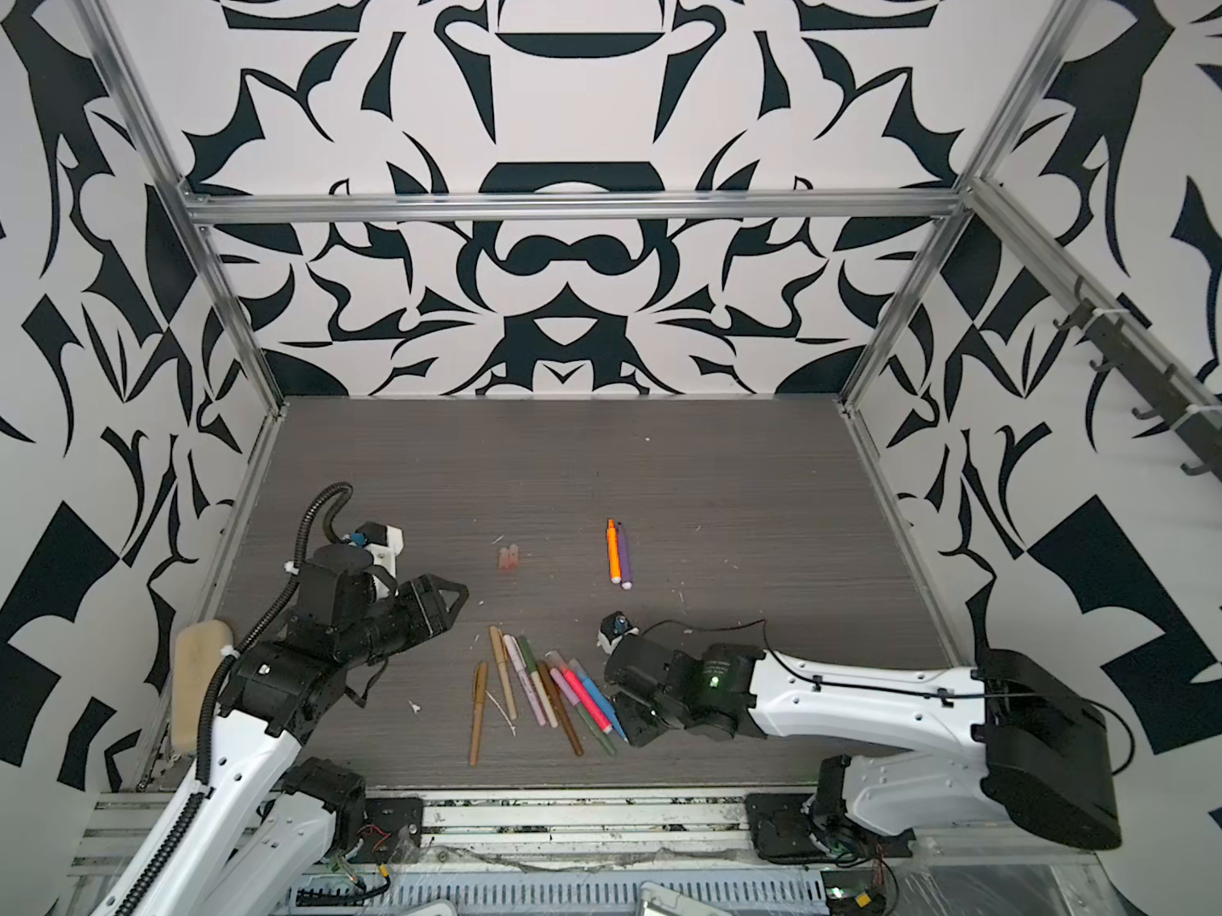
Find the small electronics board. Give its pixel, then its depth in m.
(852, 895), 0.717 m
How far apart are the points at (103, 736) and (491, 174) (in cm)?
94.0
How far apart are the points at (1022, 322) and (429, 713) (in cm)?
98.7
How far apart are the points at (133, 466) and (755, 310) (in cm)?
104.8
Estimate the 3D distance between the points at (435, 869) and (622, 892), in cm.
22.1
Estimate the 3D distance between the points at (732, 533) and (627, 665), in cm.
48.1
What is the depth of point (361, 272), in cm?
104.9
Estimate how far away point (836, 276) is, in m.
1.071
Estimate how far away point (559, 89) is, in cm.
83.6
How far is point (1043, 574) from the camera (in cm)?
80.2
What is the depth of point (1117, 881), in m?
0.719
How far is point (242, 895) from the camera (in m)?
0.525
